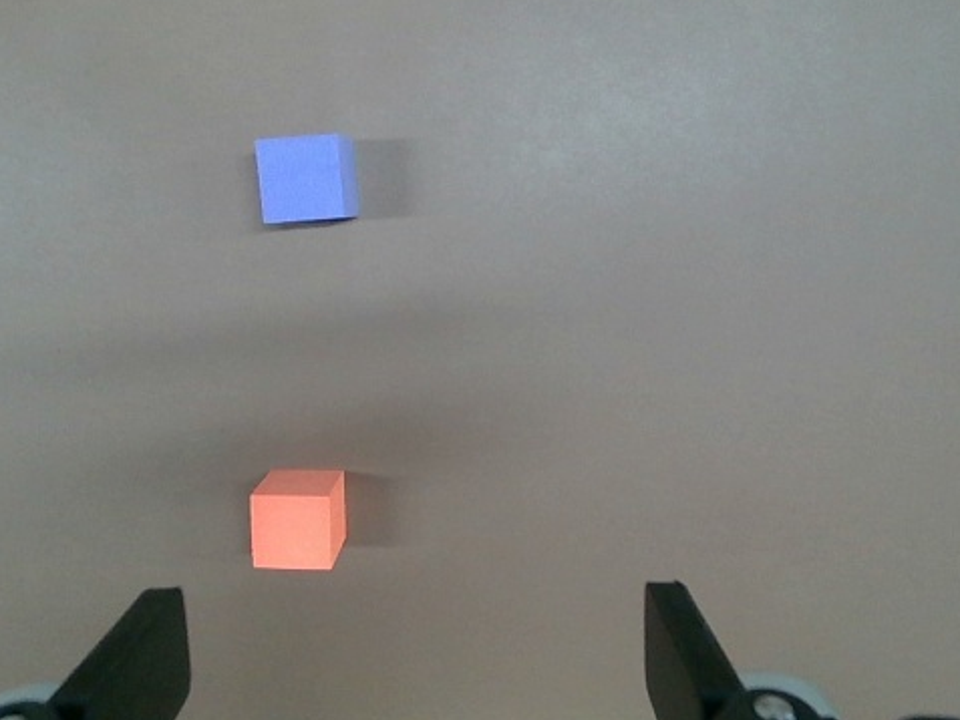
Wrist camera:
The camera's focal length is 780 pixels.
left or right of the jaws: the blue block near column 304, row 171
left
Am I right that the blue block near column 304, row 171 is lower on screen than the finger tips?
no
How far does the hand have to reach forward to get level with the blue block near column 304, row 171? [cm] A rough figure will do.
approx. 40 cm
